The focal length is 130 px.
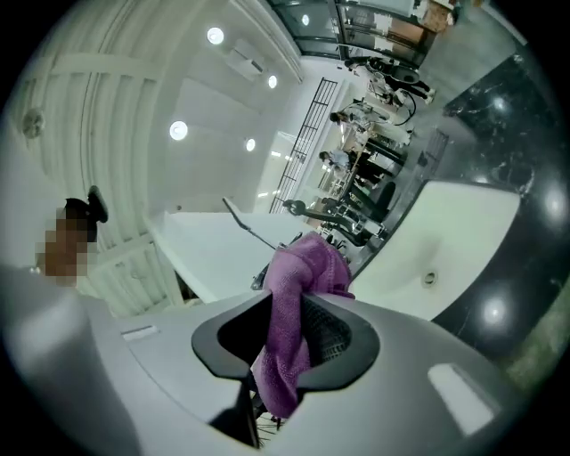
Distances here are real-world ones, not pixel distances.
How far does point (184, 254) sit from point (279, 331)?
1.264m

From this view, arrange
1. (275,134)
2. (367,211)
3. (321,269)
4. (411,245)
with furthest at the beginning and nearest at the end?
(275,134) > (367,211) > (411,245) > (321,269)

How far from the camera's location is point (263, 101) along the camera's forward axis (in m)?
4.141

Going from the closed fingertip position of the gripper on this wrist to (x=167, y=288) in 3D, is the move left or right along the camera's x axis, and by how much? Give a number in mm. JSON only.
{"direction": "left", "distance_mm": 2117}

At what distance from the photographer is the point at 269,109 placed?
454.5 centimetres

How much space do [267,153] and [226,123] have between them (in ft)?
7.885

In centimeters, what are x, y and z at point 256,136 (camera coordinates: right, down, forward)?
(-127.3, -371.0, 498.9)

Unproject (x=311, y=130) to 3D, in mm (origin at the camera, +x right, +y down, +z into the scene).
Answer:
(1015, -4018, 4986)

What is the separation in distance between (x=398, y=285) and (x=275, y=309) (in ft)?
0.917

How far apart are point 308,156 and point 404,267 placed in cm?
606.7

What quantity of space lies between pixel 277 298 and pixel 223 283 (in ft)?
3.428

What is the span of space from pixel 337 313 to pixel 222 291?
104.3cm

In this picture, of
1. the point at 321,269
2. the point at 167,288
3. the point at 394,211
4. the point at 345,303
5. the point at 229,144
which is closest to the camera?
the point at 345,303

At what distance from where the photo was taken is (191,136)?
3129 mm

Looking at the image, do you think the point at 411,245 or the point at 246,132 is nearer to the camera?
the point at 411,245

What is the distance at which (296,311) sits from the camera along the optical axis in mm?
94

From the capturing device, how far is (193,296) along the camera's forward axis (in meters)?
2.579

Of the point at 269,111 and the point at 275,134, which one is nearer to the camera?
the point at 269,111

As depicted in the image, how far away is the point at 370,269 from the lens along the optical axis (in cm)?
39.1

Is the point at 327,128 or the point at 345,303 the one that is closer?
the point at 345,303

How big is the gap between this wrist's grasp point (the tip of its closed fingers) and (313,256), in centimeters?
4.0

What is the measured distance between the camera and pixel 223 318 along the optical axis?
0.201 feet

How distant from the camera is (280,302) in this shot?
0.096m

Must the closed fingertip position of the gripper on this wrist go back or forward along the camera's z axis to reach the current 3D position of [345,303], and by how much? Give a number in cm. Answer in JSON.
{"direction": "back", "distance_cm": 2.9}

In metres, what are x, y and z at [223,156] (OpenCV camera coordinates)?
(-2.338, -2.545, 4.396)

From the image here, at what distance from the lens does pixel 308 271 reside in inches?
4.15

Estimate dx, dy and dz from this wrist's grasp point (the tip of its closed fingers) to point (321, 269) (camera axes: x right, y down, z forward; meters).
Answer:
(0.036, -0.015, 0.004)
